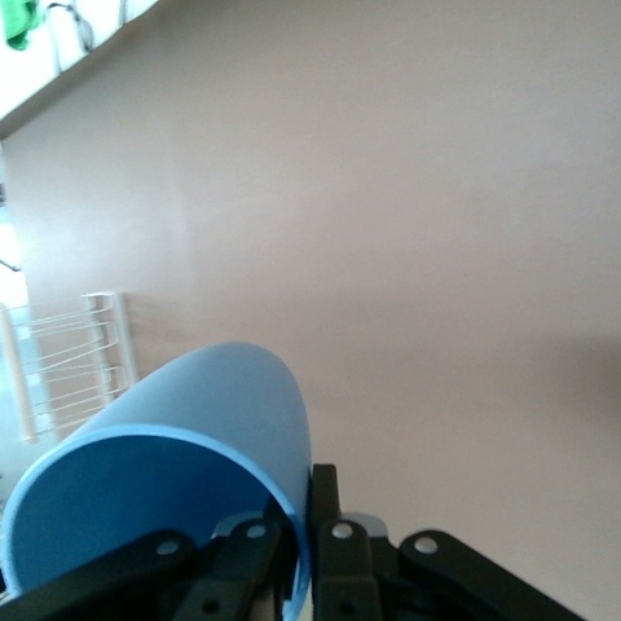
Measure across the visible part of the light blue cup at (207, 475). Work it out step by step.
Real span: about 7.0 cm
Edges: (40, 460), (307, 485)
Span in pixels = sqrt((307 - 40)^2 + (485 - 460)^2) = 268 px
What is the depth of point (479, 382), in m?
0.463
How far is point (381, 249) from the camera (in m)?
0.508
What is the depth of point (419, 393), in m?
0.511
